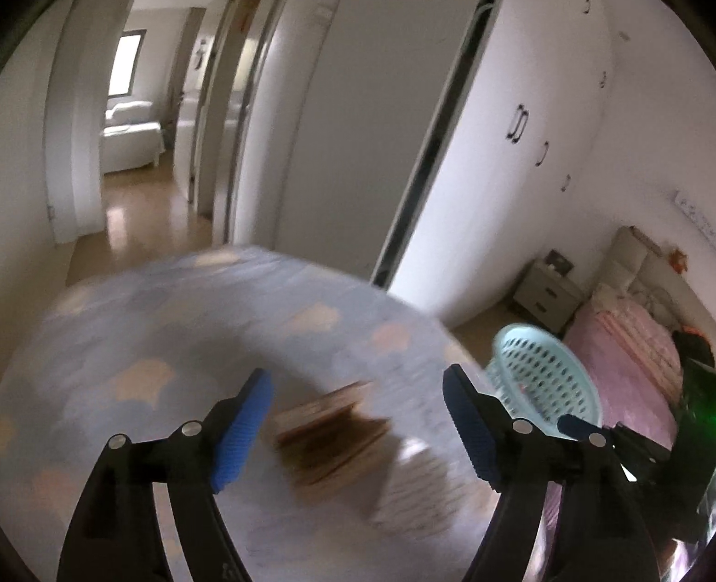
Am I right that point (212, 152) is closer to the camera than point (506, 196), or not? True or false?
false

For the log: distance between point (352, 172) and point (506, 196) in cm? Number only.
61.2

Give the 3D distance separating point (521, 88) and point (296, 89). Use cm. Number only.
72.3

